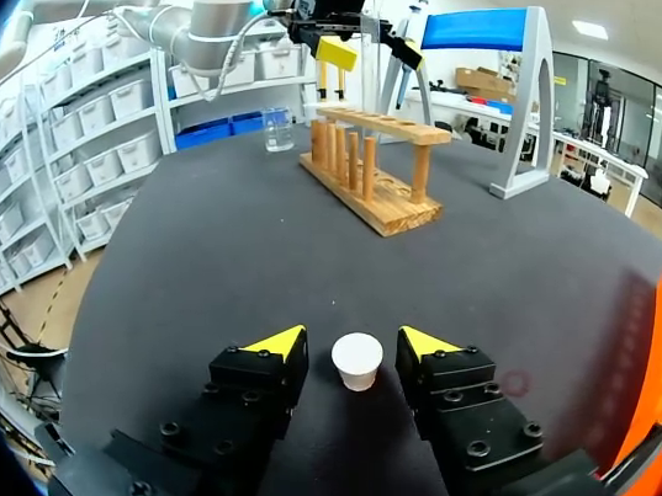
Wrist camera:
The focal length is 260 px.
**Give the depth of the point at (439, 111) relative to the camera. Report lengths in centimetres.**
266.7 cm.

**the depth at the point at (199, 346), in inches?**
5.4 in.

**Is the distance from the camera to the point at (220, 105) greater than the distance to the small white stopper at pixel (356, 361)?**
Yes.

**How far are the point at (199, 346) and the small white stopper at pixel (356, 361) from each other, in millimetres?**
101 mm.

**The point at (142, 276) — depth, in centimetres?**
19.4 cm.

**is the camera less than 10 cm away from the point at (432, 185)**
No.

